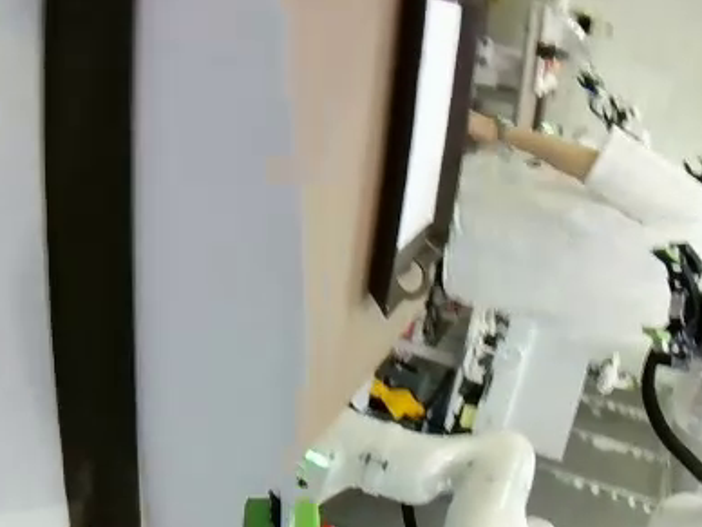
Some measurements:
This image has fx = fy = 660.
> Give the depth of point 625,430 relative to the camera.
Roughly 218.0 in.
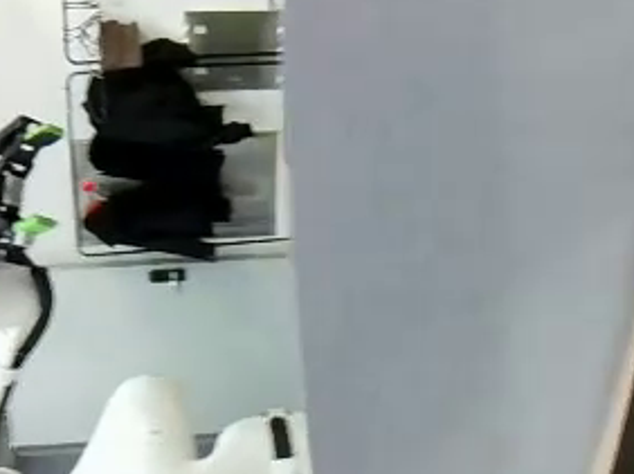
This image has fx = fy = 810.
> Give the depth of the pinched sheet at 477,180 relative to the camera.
Roughly 5.6 in.
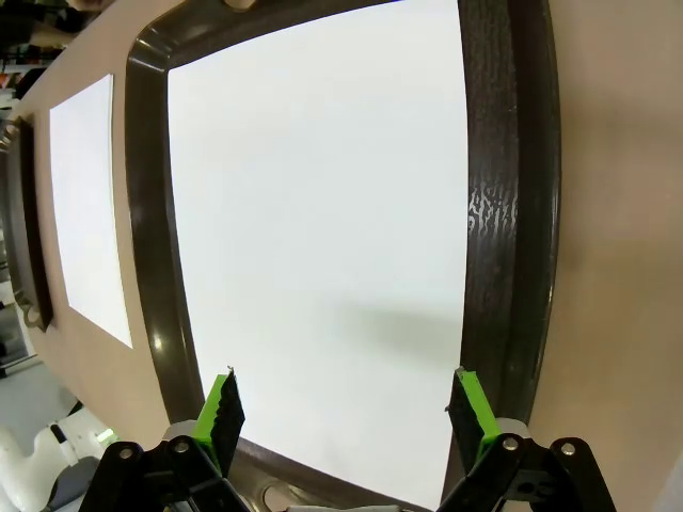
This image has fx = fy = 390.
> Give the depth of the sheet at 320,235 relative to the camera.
Roughly 8.1 in.
